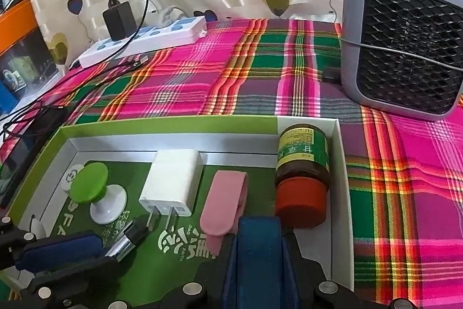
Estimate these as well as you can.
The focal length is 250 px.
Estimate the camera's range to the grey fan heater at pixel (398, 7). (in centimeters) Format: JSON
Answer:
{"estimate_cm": 12.0}
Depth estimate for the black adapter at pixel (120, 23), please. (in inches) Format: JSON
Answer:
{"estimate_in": 12.4}
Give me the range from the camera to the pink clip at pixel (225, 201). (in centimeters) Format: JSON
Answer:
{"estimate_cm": 12.7}
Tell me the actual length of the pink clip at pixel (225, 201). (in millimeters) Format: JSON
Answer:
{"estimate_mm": 47}
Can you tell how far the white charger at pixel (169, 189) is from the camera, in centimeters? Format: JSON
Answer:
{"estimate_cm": 14.0}
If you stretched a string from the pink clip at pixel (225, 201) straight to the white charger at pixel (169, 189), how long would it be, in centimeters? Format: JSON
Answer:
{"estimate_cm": 3.8}
